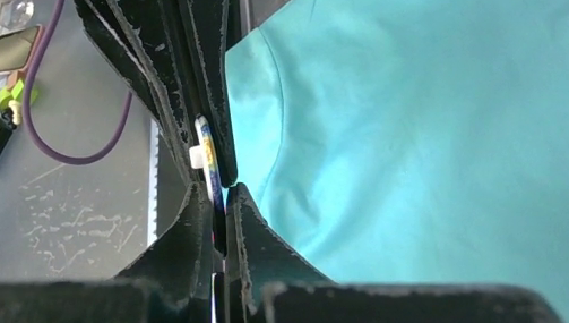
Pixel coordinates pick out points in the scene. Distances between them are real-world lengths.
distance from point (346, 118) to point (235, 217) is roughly 0.266 meters
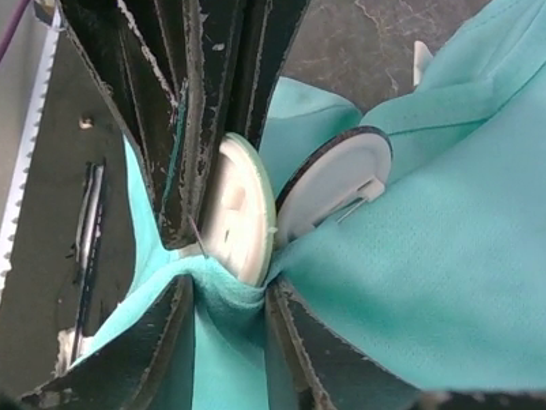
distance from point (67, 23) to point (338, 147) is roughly 0.083 meters
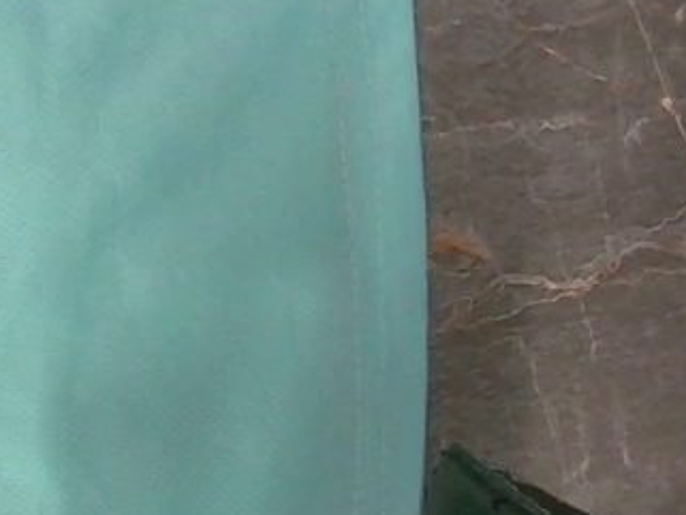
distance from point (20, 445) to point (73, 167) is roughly 0.059 meters
